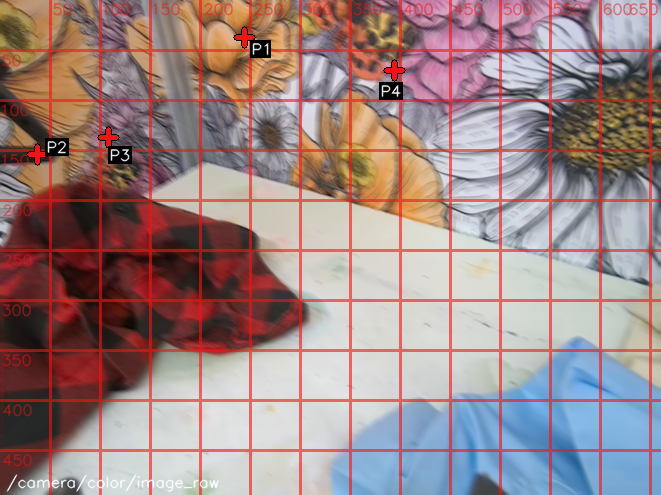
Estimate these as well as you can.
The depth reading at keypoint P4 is 19.4 inches.
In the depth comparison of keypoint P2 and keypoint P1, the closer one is keypoint P2.
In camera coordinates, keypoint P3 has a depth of 25.1 inches.
